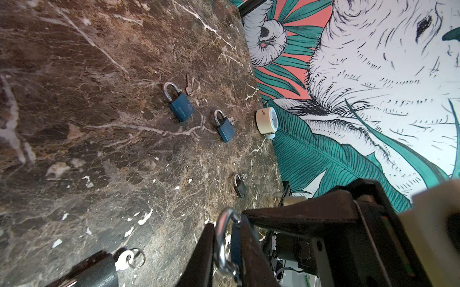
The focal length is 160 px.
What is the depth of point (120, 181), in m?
0.19
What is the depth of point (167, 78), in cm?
27.6
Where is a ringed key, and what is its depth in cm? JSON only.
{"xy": [124, 259], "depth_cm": 17.5}
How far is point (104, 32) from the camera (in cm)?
20.5
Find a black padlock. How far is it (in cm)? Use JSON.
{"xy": [94, 271], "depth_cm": 15.0}
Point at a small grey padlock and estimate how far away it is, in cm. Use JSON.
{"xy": [240, 186], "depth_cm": 38.6}
